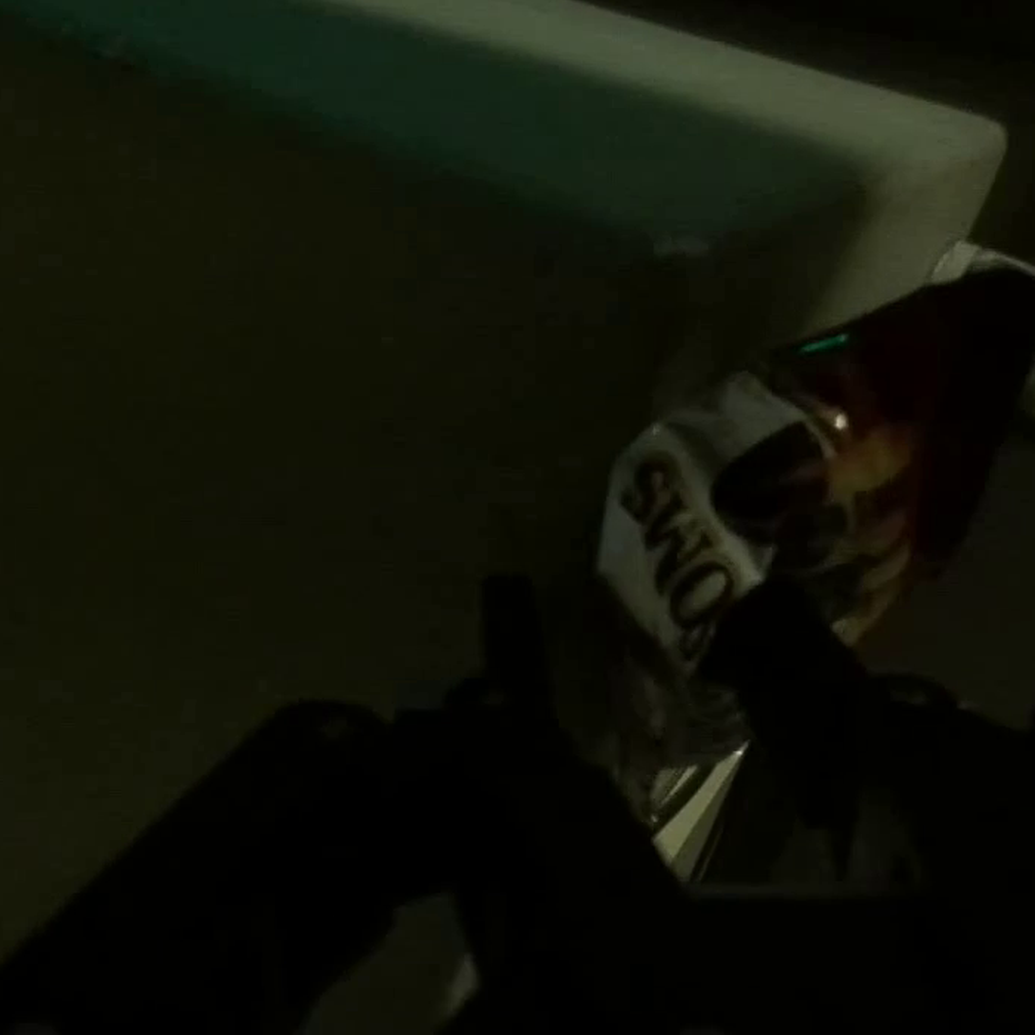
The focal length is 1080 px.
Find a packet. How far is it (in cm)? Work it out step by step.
Location: (805, 482)
Endpoints: (614, 659), (1034, 275)
Span in pixels = sqrt((1034 - 614)^2 + (659 - 275)^2) = 569 px
Actual span ≈ 8.3 cm
Distance from the camera = focal length * actual span / span in pixels = 1080 * 8.3 / 569 = 15.8 cm
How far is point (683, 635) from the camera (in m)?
0.154
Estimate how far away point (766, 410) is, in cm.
14.9
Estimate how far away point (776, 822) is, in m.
0.421
